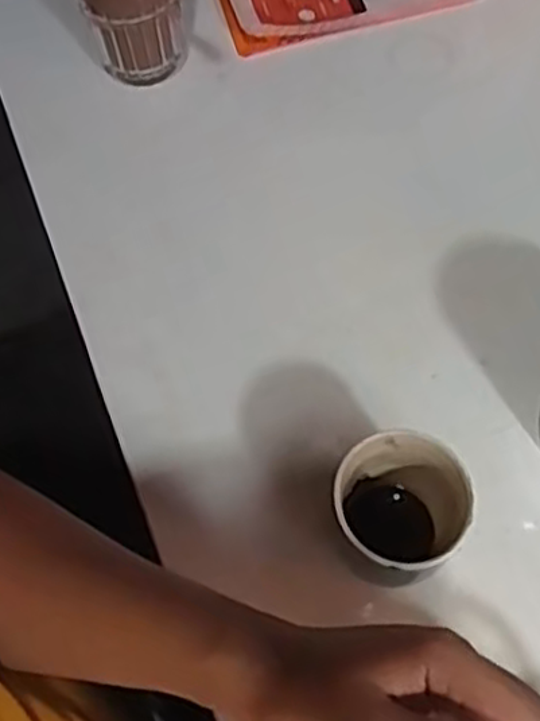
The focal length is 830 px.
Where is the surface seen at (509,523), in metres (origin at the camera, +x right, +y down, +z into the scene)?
(0.133, 0.090, 0.469)

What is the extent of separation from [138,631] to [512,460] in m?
0.247

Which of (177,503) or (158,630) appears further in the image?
(177,503)

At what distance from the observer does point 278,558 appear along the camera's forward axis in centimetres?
46.4

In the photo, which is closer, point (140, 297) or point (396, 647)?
point (396, 647)

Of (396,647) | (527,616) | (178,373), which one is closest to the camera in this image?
(396,647)

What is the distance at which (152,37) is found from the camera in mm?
562

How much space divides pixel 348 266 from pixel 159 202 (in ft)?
0.484

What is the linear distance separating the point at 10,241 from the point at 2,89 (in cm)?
117.8

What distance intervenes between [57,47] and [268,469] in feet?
1.257

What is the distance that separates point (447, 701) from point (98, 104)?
0.461 metres

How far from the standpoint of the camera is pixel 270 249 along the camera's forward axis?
1.876 ft

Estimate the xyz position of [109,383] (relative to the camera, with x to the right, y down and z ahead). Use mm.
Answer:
(-100, 14, 514)

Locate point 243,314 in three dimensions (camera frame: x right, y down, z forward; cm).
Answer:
(-1.8, -3.0, 54.1)

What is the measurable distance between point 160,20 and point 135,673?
41.1cm

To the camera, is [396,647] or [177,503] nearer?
[396,647]

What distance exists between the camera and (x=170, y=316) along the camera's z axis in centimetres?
53.5

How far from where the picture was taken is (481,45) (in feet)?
2.091

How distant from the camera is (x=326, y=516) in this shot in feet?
1.543

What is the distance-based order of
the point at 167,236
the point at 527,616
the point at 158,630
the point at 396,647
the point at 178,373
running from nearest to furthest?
the point at 396,647 → the point at 158,630 → the point at 527,616 → the point at 178,373 → the point at 167,236

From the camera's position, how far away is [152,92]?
60.7 centimetres

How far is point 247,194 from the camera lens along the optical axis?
0.600 meters

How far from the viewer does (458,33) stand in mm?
636
